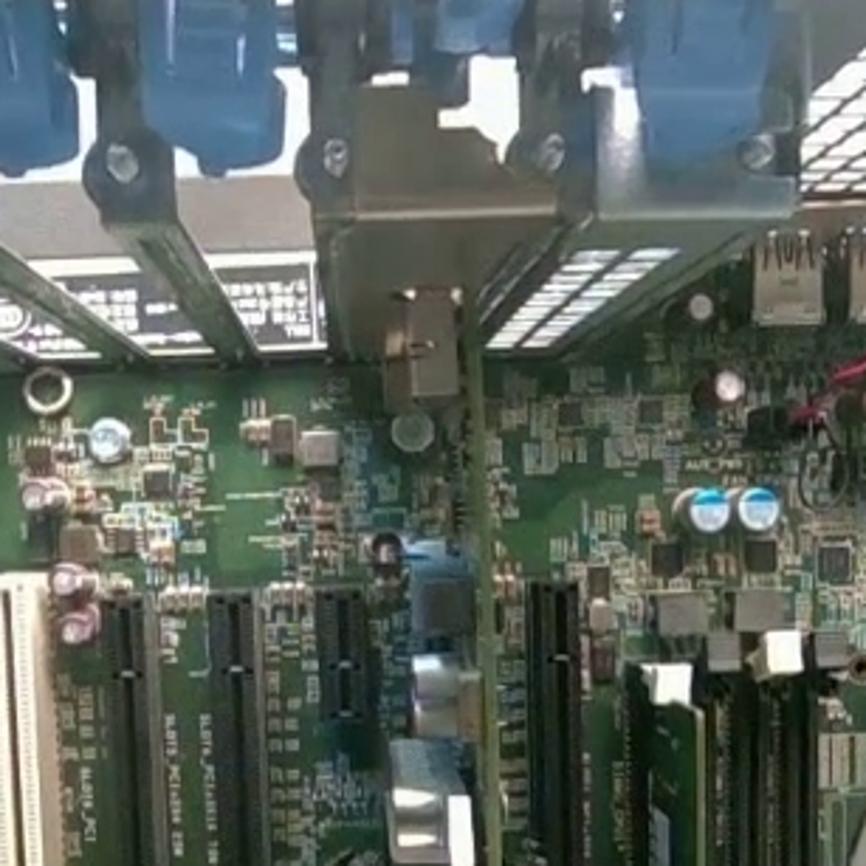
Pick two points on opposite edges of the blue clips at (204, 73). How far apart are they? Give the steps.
Actual size ≈ 1.1 cm
Edge pixels: (143, 77), (275, 70)
Apparent size = √((275 - 143)² + (77 - 70)²) = 132 px
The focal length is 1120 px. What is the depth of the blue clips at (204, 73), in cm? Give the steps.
Depth = focal length × actual size / apparent size = 1120 × 1.1 / 132 = 9.3 cm
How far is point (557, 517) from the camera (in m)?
0.22
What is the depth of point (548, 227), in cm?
11.4
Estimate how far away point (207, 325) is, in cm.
17.5
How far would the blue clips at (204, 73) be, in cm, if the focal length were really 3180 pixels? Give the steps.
Depth = focal length × actual size / apparent size = 3180 × 1.1 / 132 = 26.5 cm
